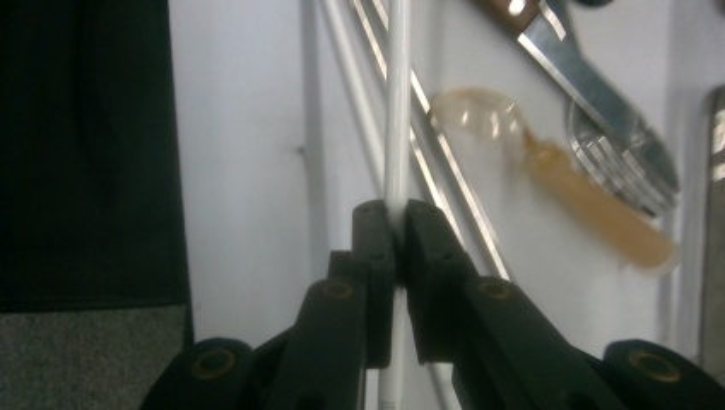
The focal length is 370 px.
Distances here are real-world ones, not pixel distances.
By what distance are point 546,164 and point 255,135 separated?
12.1 cm

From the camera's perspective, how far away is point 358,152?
5.89 inches

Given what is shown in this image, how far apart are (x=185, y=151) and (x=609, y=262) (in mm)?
191

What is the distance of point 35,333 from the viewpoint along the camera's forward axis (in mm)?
730

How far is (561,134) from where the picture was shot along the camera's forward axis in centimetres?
16.3

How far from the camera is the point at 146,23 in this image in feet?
0.66

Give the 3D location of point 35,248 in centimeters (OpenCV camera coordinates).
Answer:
(-21.1, 2.8, 23.8)

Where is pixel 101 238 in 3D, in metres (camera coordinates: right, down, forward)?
(-0.169, 0.022, 0.240)

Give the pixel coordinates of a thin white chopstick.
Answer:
[395,103]

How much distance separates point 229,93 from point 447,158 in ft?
0.29

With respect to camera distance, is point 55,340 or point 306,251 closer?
point 306,251

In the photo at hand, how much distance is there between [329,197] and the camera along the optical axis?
0.15 metres

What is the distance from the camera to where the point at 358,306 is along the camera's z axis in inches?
2.38

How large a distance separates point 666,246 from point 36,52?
0.31 m

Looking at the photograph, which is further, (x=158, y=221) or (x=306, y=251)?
(x=158, y=221)

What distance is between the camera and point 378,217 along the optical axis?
8.8cm

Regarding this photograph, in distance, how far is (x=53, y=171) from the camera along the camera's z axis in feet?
0.67

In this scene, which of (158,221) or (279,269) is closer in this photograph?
(279,269)
